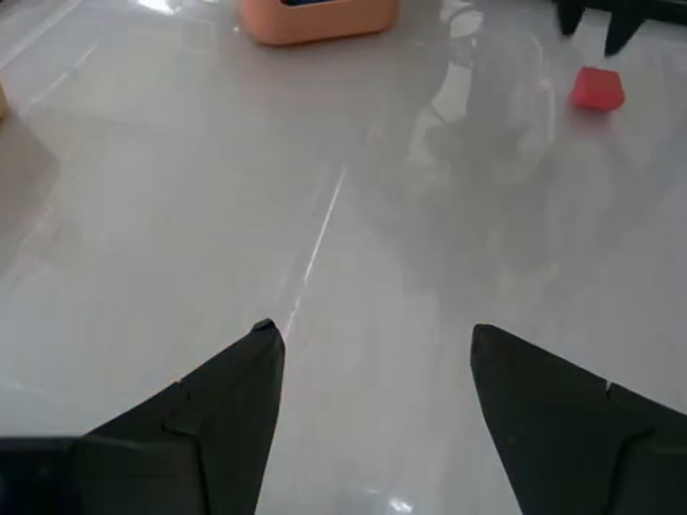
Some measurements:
In gripper coordinates, the offset from the fingertips to the small red cube is 7.6 inches right, 2.3 inches up and 11.4 inches forward.
